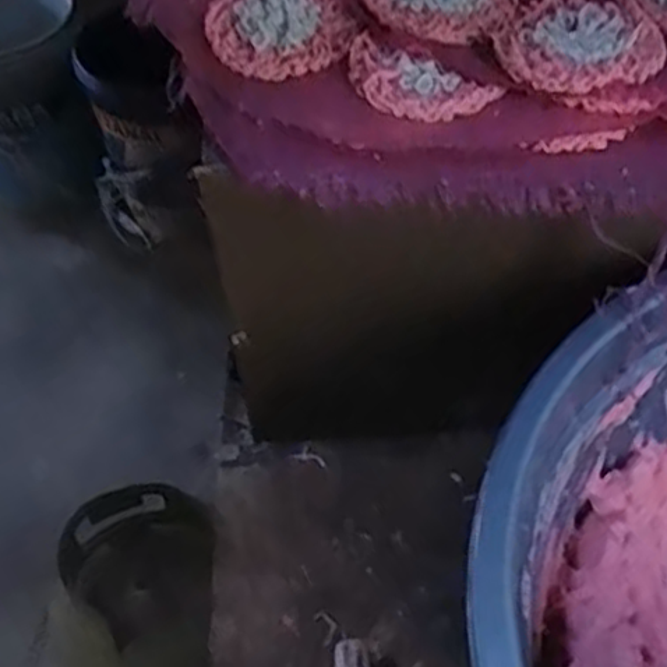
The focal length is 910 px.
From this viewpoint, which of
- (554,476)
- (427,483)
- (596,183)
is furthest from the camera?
(427,483)

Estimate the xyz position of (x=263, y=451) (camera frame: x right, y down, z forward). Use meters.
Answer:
(-0.046, 0.078, 0.603)

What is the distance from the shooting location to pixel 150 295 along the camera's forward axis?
156.3cm

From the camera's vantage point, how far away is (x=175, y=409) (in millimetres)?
1621

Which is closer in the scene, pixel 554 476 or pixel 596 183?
pixel 596 183

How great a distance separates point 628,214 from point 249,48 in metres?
0.20

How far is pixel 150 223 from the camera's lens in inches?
67.03

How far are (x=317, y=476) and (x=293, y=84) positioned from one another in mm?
253

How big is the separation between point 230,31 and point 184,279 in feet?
3.55

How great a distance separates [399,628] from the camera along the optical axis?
523 mm

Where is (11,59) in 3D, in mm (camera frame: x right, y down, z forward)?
(-524, -448, 1511)

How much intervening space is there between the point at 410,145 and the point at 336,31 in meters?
0.09

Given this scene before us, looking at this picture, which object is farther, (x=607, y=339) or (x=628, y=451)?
(x=628, y=451)

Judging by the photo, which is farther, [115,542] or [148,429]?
[148,429]

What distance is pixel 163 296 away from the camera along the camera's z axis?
5.082ft

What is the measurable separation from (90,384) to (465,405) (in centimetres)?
122.1

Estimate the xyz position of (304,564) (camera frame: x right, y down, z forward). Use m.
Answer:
(-0.017, 0.141, 0.558)

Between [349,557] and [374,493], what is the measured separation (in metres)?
0.04

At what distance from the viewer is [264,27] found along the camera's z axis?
453mm

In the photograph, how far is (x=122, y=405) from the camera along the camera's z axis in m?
1.67

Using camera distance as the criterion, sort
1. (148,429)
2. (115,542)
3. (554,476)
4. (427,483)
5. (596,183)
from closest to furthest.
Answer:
1. (596,183)
2. (554,476)
3. (427,483)
4. (115,542)
5. (148,429)

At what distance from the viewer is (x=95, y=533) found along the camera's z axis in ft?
3.70

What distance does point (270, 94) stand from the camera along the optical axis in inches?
17.60
